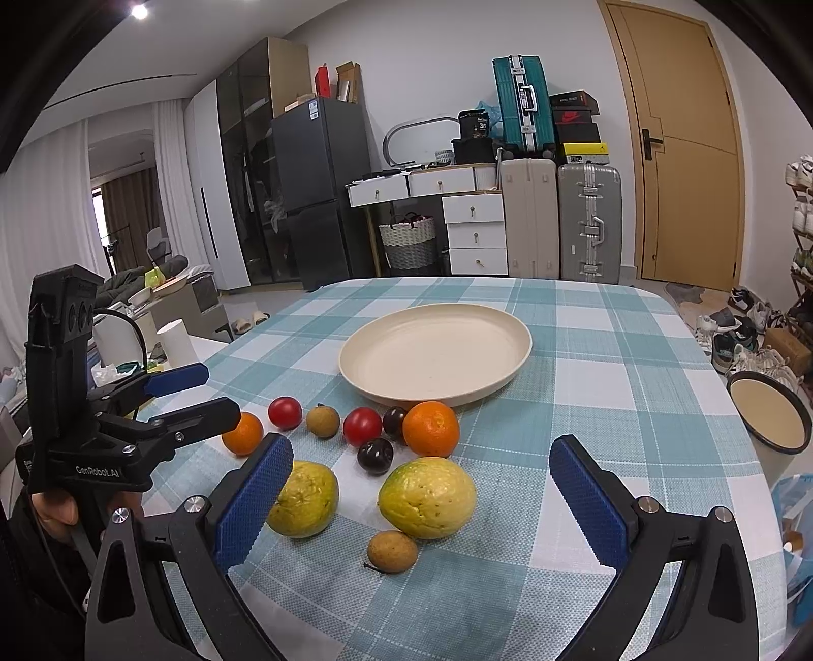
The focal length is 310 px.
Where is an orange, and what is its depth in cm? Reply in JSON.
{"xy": [430, 427], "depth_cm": 20.9}
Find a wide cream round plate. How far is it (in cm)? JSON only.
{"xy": [452, 354], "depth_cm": 34.9}
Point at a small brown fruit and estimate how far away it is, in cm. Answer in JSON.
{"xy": [391, 551], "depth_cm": 13.8}
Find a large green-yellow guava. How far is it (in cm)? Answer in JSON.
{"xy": [427, 497], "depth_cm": 14.5}
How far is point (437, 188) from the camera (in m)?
1.73
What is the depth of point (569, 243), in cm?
154.1
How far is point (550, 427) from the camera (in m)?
0.23
